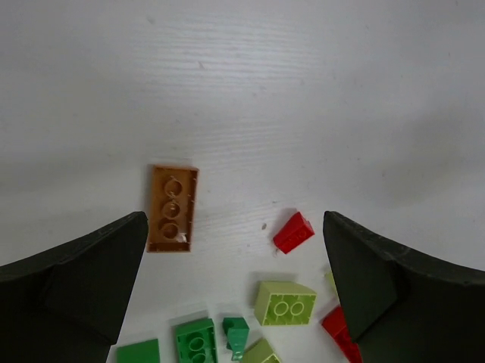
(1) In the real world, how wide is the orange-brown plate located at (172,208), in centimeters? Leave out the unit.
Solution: 3.1
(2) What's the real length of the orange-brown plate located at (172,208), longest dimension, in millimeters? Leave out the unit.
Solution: 63
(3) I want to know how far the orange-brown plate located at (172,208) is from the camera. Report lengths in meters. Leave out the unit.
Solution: 0.215
